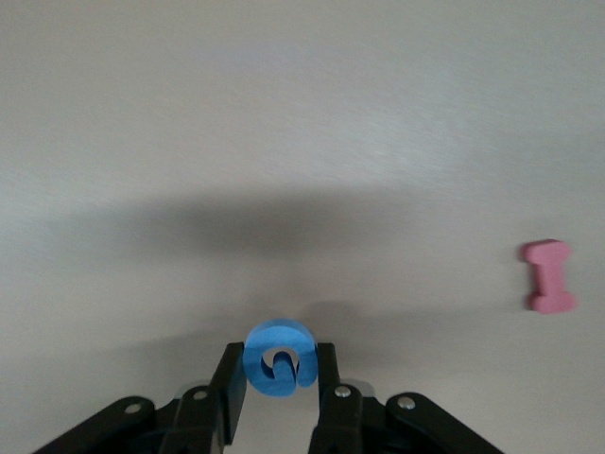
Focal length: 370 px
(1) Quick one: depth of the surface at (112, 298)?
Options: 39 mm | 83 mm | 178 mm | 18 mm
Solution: 178 mm
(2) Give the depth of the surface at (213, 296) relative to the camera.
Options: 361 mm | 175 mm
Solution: 175 mm
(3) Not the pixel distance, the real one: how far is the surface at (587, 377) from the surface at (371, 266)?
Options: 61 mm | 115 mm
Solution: 115 mm
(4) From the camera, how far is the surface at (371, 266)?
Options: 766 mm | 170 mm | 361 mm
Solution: 170 mm
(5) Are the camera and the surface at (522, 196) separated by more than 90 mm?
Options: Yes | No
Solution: Yes
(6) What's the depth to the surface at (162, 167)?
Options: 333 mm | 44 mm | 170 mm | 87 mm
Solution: 170 mm
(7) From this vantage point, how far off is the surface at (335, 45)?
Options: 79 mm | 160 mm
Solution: 160 mm
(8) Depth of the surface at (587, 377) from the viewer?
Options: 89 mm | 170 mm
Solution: 170 mm
